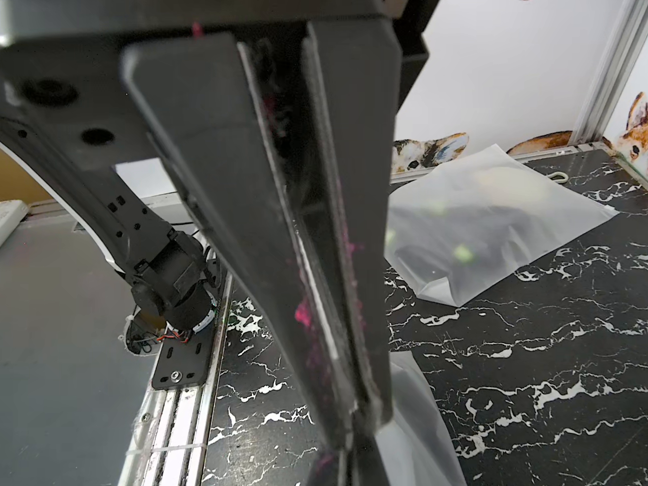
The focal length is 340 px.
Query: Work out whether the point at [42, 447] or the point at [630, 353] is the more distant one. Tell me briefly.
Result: The point at [42, 447], I'd say.
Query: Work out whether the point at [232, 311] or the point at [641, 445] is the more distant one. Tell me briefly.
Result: The point at [232, 311], I'd say.
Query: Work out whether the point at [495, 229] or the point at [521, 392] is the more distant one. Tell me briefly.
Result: The point at [495, 229], I'd say.
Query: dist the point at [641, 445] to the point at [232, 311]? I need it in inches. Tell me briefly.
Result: Looks like 20.0 inches.
